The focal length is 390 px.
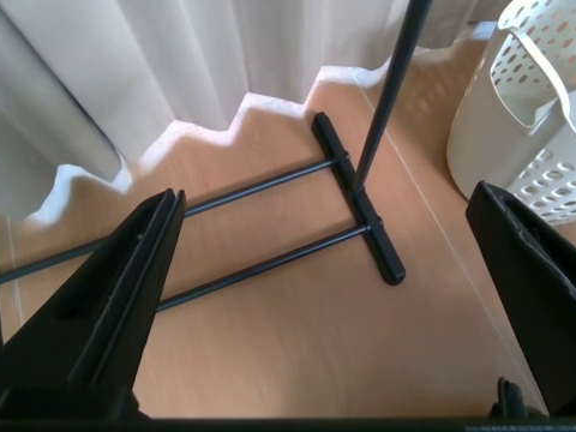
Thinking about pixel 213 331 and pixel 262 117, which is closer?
pixel 213 331

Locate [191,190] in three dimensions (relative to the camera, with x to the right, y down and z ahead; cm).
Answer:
(-20.9, -5.7, 85.9)

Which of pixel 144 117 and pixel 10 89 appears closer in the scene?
pixel 10 89

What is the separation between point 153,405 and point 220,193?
1.403ft

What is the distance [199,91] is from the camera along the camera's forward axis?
0.755 m

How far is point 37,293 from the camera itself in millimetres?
781

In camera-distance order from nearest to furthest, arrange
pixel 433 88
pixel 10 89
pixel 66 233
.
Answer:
pixel 10 89, pixel 66 233, pixel 433 88

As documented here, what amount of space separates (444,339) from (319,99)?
0.603 metres

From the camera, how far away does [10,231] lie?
0.836 meters

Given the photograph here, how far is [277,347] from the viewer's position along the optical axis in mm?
733

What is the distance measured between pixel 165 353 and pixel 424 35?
35.23 inches

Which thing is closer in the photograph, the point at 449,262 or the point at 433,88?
the point at 449,262

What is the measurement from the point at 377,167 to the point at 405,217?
13.2 cm

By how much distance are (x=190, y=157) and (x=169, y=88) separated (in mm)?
179

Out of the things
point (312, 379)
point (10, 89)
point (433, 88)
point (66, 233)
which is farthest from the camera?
point (433, 88)

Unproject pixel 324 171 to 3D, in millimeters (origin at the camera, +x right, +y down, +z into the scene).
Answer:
(82, -102, 878)

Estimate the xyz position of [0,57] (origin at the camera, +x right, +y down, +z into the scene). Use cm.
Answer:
(-37.5, -20.8, 51.8)

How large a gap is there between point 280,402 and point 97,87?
2.047 ft

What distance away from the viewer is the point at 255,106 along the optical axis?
37.08 inches

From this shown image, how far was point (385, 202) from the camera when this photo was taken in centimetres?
84.5

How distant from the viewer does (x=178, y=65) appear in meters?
0.694

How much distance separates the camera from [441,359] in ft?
2.354

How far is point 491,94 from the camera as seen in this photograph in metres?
0.598
